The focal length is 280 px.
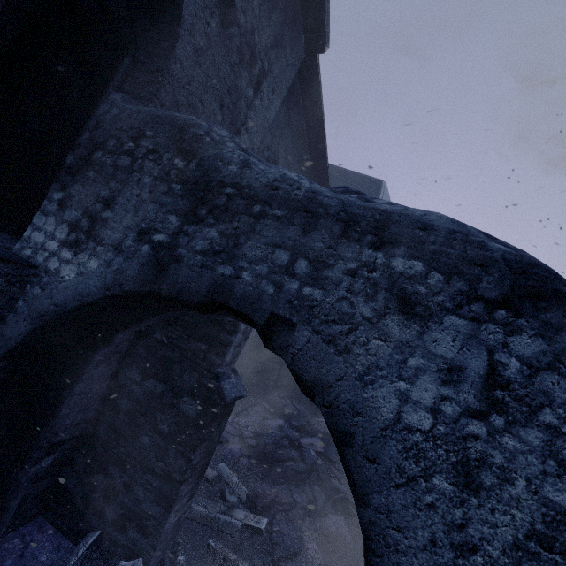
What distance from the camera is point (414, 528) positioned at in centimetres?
115

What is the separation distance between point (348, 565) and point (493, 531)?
13.1 ft

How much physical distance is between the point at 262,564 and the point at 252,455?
2.08m

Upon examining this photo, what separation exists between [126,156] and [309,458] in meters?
6.12

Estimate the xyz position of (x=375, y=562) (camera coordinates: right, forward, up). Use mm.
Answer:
(385, 1180, -1163)

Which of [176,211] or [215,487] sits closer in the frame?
[176,211]

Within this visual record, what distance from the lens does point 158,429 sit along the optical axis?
10.2ft

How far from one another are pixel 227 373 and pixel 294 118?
529cm

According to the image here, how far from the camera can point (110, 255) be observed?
2.01 metres

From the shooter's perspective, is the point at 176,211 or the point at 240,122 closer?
the point at 176,211

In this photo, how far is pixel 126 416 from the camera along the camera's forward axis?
322cm

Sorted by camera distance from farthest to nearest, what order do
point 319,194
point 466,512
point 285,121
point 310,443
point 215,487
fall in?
point 310,443 → point 285,121 → point 215,487 → point 319,194 → point 466,512

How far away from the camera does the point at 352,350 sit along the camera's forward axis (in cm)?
140

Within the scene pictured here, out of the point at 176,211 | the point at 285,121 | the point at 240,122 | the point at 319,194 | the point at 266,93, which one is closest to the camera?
the point at 319,194

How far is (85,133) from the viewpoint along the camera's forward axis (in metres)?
2.39

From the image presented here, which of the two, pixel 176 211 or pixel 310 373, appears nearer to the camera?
pixel 310 373

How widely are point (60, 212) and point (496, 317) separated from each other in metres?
2.97

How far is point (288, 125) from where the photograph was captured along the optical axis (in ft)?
19.0

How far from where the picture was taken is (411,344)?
135 centimetres

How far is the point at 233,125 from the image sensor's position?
3611 mm

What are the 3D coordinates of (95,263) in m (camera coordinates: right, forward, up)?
(-1.33, 2.02, 0.14)

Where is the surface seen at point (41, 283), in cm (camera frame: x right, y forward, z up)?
(-179, 209, 0)

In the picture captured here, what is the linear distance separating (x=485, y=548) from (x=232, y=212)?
198 cm
